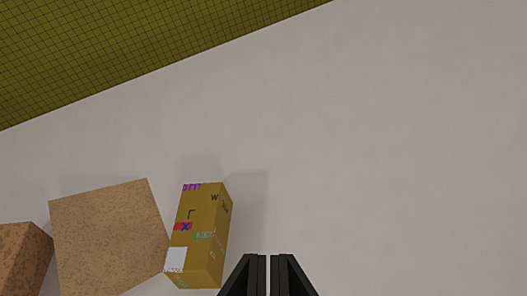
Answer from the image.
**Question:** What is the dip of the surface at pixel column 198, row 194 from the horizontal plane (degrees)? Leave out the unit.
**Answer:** 0

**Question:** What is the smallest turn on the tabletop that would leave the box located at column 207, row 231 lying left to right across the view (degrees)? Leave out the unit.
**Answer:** 85

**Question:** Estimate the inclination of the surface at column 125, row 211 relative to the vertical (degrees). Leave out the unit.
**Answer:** 69

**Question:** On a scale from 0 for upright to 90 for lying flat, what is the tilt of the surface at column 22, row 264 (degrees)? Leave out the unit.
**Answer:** 0

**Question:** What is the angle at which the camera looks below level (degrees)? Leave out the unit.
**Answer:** 49

